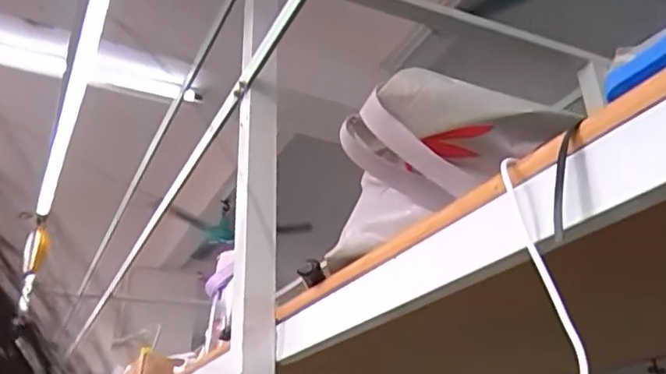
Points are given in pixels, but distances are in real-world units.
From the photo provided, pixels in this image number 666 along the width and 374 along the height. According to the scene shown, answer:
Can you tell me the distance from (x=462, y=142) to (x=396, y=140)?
0.289 ft

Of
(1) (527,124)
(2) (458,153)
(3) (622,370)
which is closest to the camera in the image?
(1) (527,124)

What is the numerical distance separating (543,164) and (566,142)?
0.026m

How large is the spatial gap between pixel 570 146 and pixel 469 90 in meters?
0.180

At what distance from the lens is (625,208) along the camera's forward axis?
32.0cm

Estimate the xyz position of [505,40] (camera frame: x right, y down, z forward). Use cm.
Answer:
(33.0, -28.0, 116.2)

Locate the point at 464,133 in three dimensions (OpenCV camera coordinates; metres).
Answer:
(0.118, -0.048, 0.546)

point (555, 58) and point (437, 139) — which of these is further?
point (555, 58)

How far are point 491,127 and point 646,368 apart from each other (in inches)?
25.48

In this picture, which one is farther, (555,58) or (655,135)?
(555,58)

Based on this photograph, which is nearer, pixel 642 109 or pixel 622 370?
pixel 642 109

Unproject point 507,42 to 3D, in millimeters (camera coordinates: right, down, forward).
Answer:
(333, -276, 1163)

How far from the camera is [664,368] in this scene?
932mm

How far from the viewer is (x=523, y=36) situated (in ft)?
3.759

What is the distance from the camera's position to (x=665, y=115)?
1.037 feet

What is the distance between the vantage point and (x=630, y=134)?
333mm

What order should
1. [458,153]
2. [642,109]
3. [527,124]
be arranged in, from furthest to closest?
[458,153], [527,124], [642,109]

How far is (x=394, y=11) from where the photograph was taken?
1.126m

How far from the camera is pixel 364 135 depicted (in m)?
0.506

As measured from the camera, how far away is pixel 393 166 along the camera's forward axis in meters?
0.517

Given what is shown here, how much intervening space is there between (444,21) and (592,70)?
0.341m

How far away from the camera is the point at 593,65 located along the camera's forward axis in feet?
4.096

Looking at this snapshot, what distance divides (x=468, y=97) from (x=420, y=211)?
10.8 centimetres
